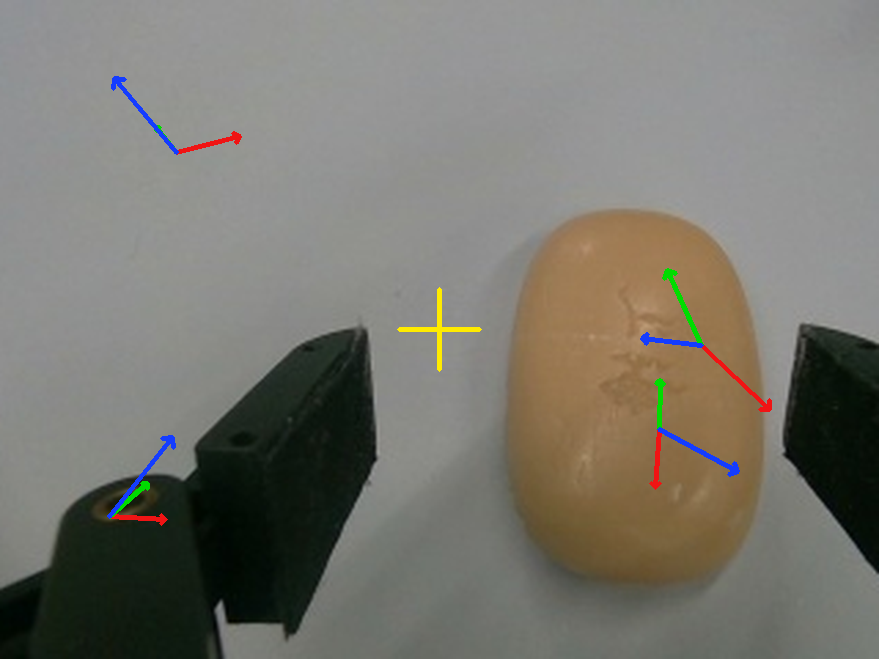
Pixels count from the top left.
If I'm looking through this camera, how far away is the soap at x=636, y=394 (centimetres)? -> 12.7 centimetres.
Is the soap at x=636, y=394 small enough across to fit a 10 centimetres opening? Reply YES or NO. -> YES.
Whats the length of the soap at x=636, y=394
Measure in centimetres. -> 8.8 centimetres.
